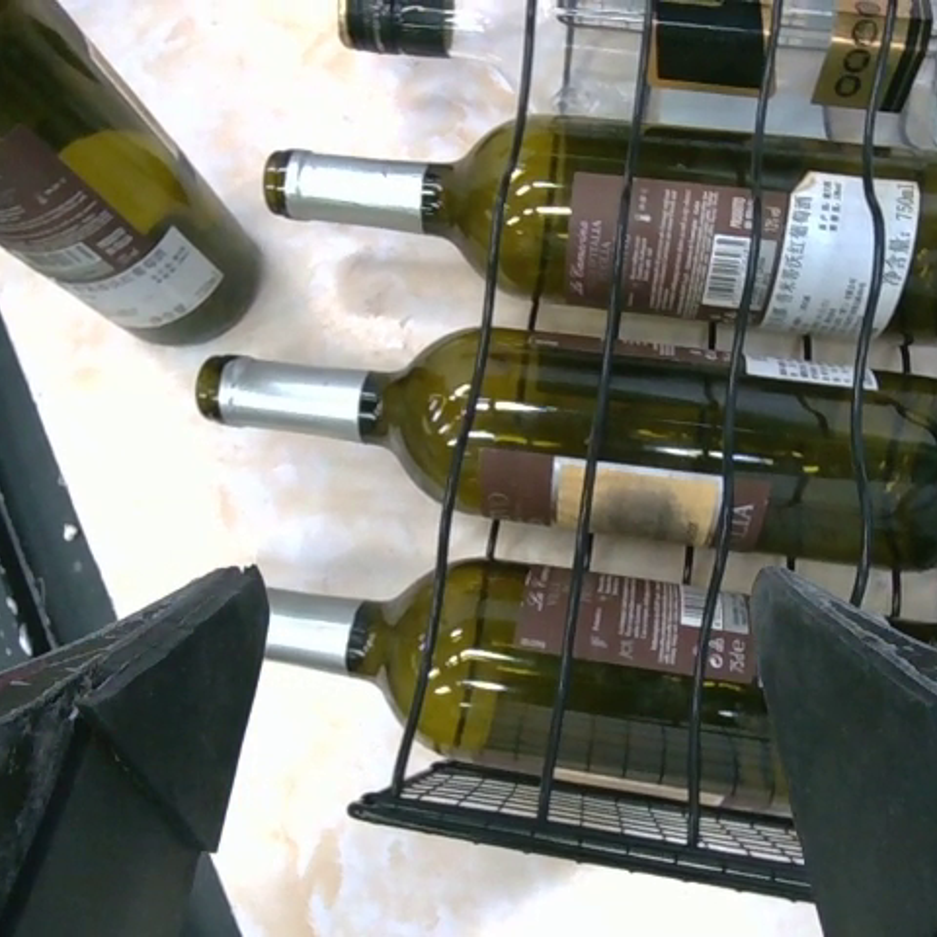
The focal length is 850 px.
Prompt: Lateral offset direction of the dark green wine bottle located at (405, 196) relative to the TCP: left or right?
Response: left

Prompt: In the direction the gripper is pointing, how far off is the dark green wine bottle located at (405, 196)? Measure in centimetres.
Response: 22.8 centimetres

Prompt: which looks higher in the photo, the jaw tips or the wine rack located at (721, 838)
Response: the jaw tips

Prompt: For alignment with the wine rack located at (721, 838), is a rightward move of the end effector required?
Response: yes

